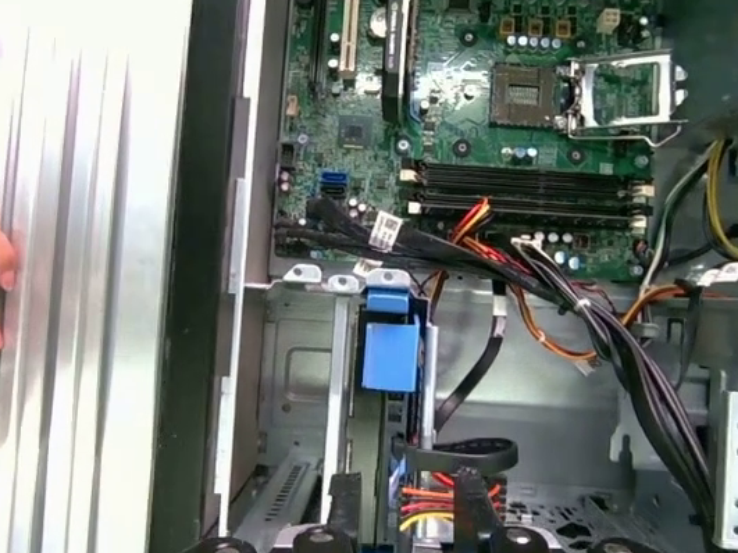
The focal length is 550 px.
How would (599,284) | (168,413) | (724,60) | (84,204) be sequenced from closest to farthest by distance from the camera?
(168,413), (724,60), (599,284), (84,204)

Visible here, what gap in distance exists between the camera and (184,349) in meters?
0.20

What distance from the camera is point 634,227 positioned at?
34.6cm

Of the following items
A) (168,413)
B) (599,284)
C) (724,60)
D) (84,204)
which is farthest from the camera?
(84,204)

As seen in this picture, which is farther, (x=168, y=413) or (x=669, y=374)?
(x=669, y=374)

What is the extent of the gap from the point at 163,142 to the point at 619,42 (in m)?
0.32

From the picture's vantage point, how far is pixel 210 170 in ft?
0.68

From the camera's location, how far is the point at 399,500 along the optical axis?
215mm

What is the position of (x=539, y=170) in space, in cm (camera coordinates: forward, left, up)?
(35.6, -11.1, 6.9)

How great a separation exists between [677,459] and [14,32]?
0.49 meters

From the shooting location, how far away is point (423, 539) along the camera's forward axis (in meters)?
0.23

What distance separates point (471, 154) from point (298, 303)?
152 mm

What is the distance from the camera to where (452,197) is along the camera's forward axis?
35.3 cm

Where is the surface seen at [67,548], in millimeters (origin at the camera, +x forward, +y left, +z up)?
(377, 207, -187)

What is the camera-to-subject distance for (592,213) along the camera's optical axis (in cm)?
34.7

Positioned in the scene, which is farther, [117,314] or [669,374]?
[117,314]

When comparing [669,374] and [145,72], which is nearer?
[669,374]

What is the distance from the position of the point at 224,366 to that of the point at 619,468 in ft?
0.96

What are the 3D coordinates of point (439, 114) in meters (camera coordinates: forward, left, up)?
(0.364, -0.047, 0.107)

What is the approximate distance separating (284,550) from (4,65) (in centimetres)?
42.6

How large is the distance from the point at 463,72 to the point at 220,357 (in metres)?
0.26

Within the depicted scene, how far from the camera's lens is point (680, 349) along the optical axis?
1.011 ft

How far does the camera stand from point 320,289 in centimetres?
22.6
